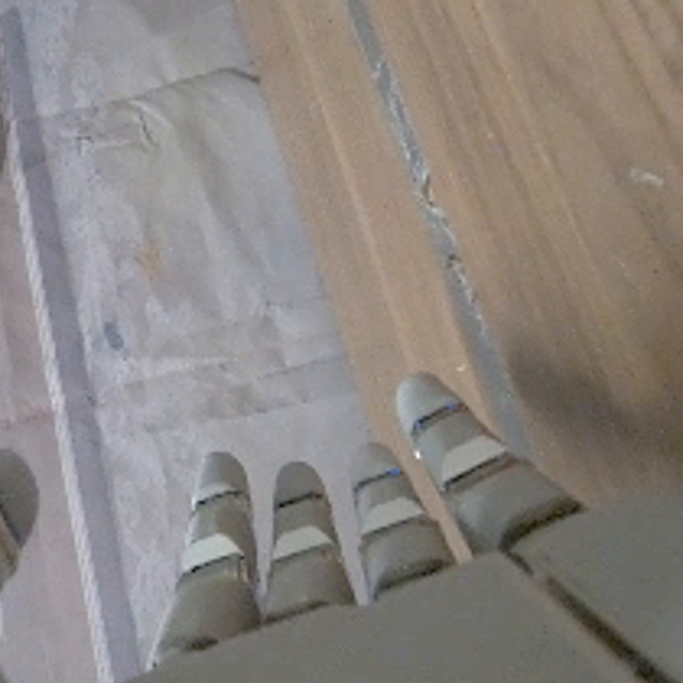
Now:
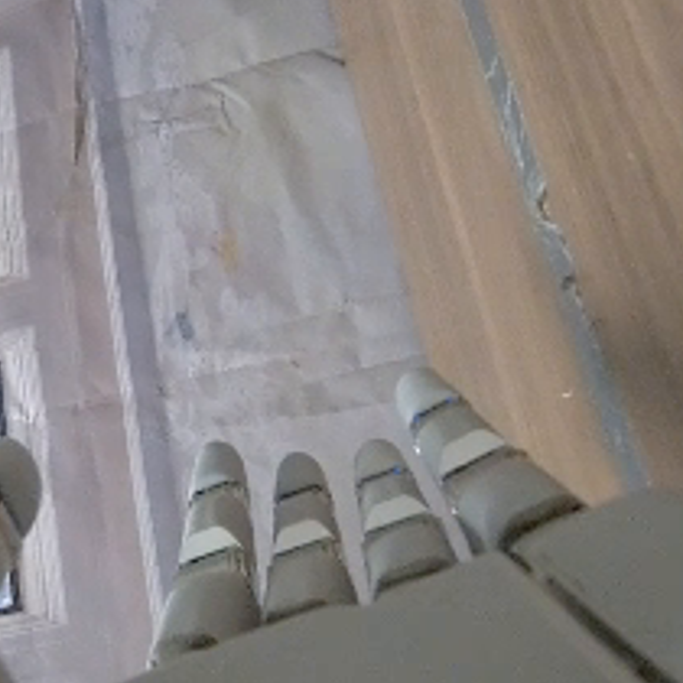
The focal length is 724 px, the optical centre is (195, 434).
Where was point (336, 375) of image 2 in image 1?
[263, 376]
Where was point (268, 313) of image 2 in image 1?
[193, 320]
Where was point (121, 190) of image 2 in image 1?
[45, 205]
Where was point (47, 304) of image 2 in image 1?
out of view
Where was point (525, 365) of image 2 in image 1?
[425, 347]
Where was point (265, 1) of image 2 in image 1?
[178, 21]
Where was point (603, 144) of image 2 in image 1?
[468, 127]
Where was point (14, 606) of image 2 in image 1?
out of view
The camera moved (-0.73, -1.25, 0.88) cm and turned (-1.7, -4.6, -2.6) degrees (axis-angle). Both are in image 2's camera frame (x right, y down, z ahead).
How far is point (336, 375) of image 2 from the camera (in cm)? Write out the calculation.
Match in image 1: (263, 376)
Lens distortion: small
With the camera's turn undone = (263, 376) rotated by (1.7, 4.6, 2.6) degrees = (326, 358)
Shift in y = 358 - 375 = -17 px
Pixels from centre = 358 - 434 = -76 px
Depth = (focal length * move down - pixels from centre * move ahead) / shift = (724 * (-1.25) - (-76) * 0.88) / (-17) = (-905 - (-66.88)) / (-17) = -838.12 / (-17) = 49.3 cm
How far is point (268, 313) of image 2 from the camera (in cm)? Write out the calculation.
Match in image 1: (193, 320)
Lens distortion: small, but non-square pixels can throw off triangulation
Depth: about 50.7 cm
